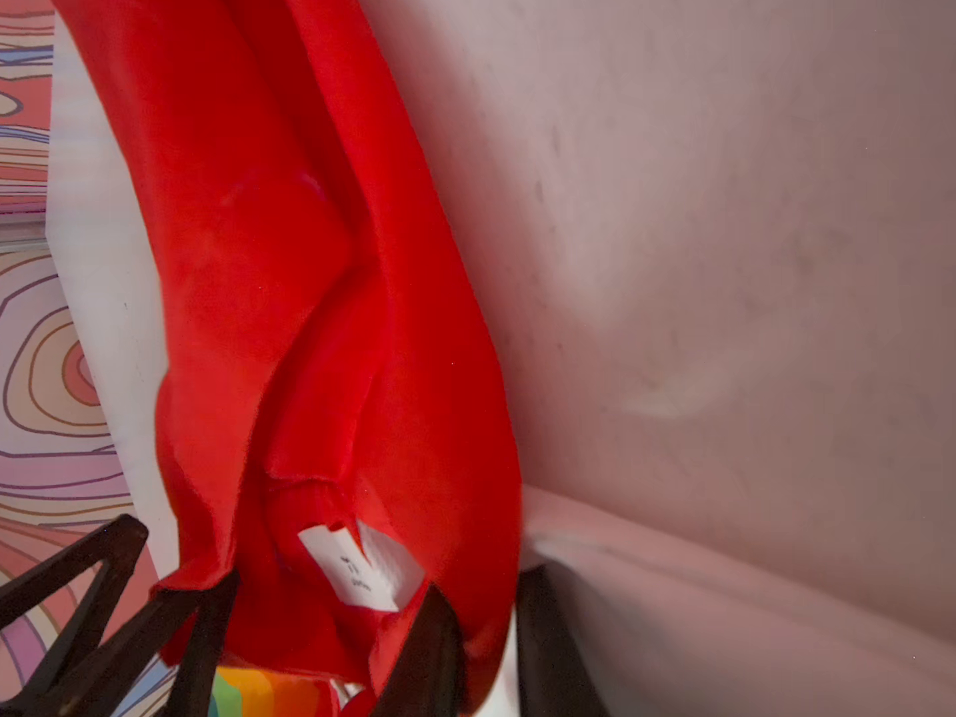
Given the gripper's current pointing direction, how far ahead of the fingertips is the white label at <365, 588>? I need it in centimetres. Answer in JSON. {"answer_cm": 2.7}
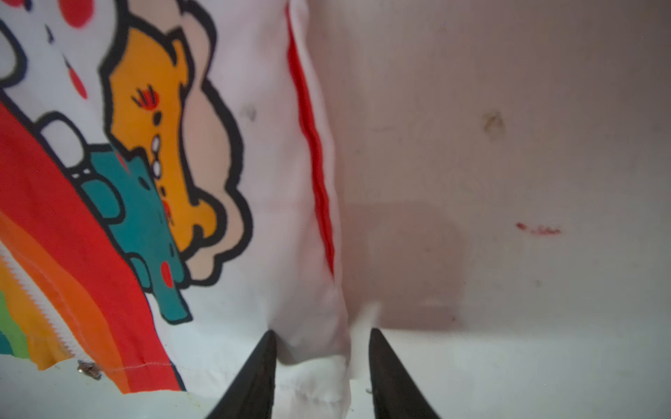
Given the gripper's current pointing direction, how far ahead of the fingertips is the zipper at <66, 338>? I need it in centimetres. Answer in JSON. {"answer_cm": 4.1}
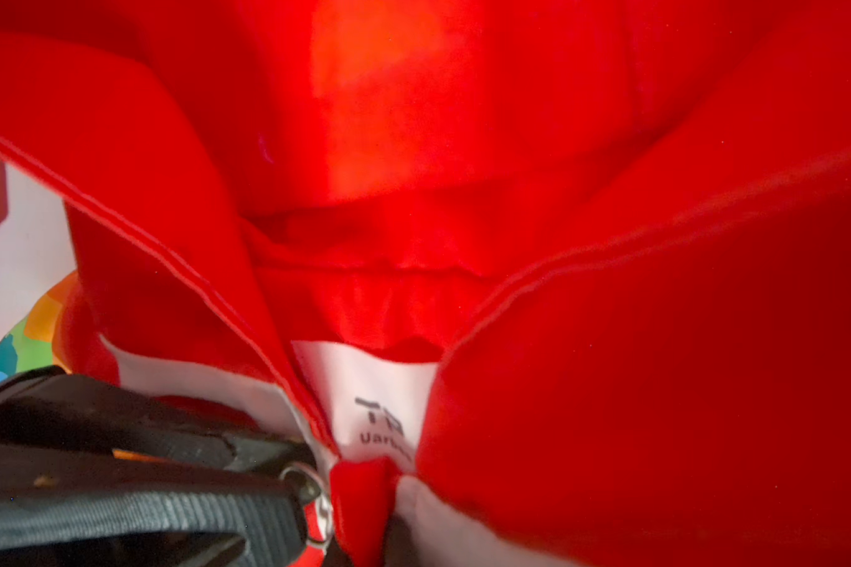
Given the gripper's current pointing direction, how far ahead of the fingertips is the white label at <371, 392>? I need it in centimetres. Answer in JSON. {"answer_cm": 1.5}
